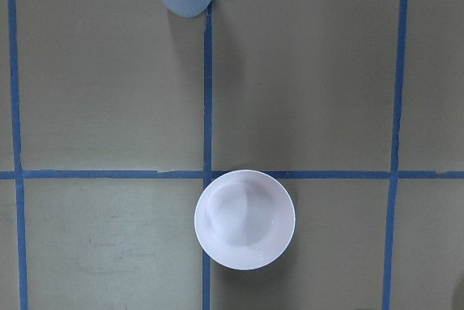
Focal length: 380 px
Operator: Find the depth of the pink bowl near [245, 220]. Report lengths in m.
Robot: roughly 0.483 meters
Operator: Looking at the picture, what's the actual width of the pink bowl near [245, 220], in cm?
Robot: roughly 12.1 centimeters
